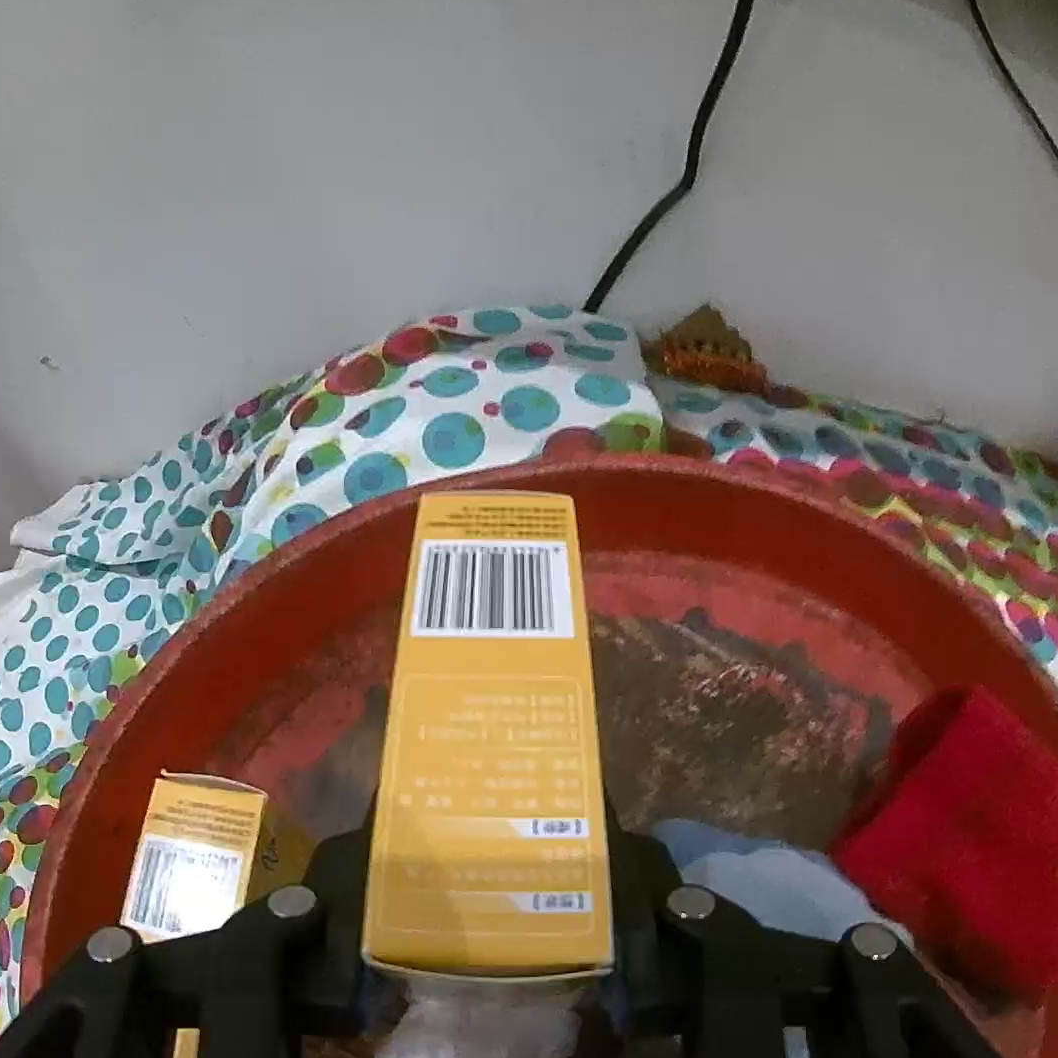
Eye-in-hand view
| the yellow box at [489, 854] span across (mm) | 29 |
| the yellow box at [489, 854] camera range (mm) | 73 |
